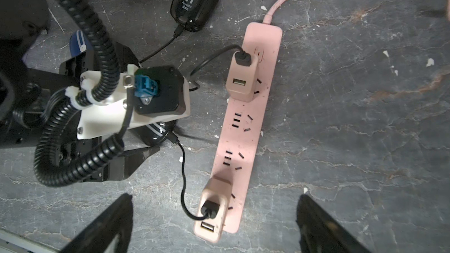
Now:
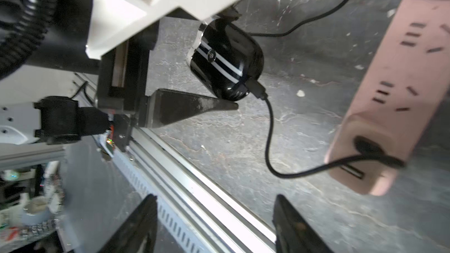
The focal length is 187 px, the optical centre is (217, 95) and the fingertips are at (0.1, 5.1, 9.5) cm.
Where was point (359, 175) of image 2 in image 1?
[211, 228]
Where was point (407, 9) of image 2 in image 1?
[231, 105]
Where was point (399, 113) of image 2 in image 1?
[237, 171]
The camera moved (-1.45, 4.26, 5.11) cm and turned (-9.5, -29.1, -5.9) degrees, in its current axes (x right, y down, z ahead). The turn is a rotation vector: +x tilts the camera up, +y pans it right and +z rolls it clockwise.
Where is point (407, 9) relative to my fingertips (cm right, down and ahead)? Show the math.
Same point in image 1: (231, 105)
Lens distortion: small, but non-square pixels can throw off triangulation
Depth by eye: about 14.0 cm
Right of the camera: about 14.3 cm
Down from the camera: about -6.1 cm
From the fingertips = (right, down, depth) - fingertips = (14.3, -6.1, 14.0) - (0.1, 5.1, 9.5) = (14.2, -11.2, 4.5) cm
Between the fingers? no
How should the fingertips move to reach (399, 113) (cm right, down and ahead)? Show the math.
Same point in image 1: (237, 171)
Lens distortion: small
Without the rotation = (237, 171) rotated by (9.5, 29.1, 5.9) degrees = (336, 155)
Shift in x = 336 - 399 = -63 px
Pixels from centre = 336 - 217 = 119 px
Depth = (focal length * move right - pixels from centre * move ahead) / shift = (187 * (-1.45) - 119 * 5.11) / (-63) = (-271.15 - 608.09) / (-63) = -879.24 / (-63) = 14.0 cm
Right of the camera: about 13.7 cm
Down from the camera: about 1.2 cm
From the fingertips = (right, down, depth) - fingertips = (13.7, 1.2, 14.0) - (0.1, 5.1, 9.5) = (13.6, -3.9, 4.5) cm
Between the fingers? no
